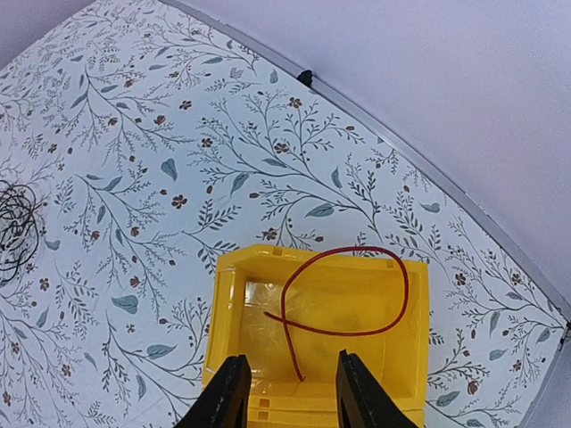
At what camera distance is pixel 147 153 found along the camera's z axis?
0.344m

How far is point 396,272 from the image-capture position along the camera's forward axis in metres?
0.228

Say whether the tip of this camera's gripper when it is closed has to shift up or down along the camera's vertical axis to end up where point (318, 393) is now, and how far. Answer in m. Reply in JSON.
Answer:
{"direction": "down", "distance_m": 0.088}

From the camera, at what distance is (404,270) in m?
0.220

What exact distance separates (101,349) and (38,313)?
100 mm

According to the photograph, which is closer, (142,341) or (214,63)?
(142,341)

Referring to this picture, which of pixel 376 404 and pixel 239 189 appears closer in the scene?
pixel 376 404

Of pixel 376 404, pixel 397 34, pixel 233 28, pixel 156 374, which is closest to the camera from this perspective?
pixel 376 404

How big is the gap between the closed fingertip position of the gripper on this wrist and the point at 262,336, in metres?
0.190

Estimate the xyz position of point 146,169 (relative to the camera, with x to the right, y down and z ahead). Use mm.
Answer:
(-167, -51, 335)

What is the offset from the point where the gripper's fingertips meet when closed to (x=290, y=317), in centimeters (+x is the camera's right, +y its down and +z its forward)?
(0.2, 4.8, 18.5)

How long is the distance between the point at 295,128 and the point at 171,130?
6.17 inches

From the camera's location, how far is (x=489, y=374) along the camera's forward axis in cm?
25.9

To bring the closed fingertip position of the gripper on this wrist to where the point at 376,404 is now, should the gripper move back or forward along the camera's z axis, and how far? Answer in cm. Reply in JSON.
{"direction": "back", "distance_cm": 3.1}

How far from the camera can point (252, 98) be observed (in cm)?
38.1

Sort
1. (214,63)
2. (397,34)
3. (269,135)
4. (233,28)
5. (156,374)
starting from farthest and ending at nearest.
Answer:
(233,28)
(214,63)
(269,135)
(397,34)
(156,374)

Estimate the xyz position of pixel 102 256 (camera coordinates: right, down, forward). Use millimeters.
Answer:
(-204, 49, 293)

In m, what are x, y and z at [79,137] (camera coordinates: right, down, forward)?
(-0.290, -0.105, 0.352)

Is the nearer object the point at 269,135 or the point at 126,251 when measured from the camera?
the point at 126,251

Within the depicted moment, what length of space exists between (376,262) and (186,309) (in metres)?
0.185

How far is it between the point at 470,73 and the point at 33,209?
54.3cm

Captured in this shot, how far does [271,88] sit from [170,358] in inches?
13.73

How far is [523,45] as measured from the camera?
182mm

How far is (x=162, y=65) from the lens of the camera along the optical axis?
0.405 metres

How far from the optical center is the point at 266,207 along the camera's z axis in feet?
1.062

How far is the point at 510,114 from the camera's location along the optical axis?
24.0 centimetres

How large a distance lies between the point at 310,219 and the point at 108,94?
1.161 feet
